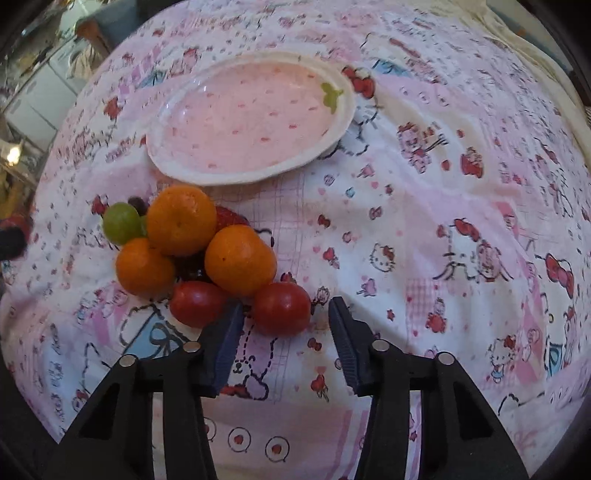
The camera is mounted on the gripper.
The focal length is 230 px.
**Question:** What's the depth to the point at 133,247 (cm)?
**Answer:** 12.2 cm

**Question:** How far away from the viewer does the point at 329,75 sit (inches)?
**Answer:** 7.2 in

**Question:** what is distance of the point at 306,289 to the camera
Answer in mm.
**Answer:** 139 mm

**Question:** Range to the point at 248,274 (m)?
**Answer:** 0.122 m

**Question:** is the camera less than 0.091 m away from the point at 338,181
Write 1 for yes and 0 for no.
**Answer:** 0

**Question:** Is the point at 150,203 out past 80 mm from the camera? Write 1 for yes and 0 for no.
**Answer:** 1

